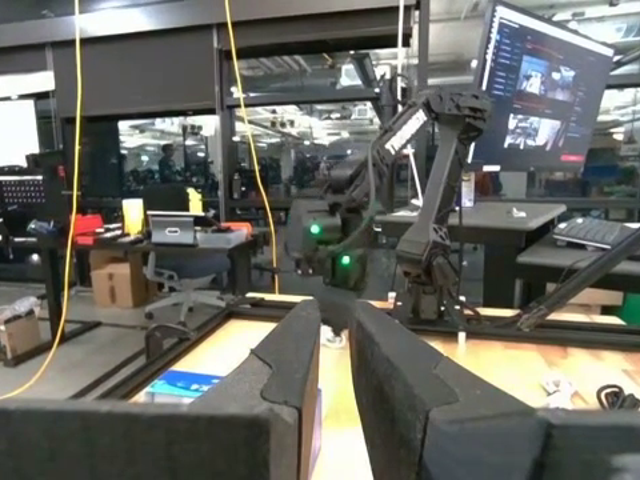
When you look at this picture and think about how far things are from the camera, which would you say is nearer, the point at (270, 384) or the point at (262, 276)?
The point at (270, 384)

From the viewpoint of this shot, is the point at (339, 46) under 22 ft away? Reply YES or NO.
YES

What's the distance from my viewpoint to the point at (524, 28)? I need it in feet.
3.5 ft

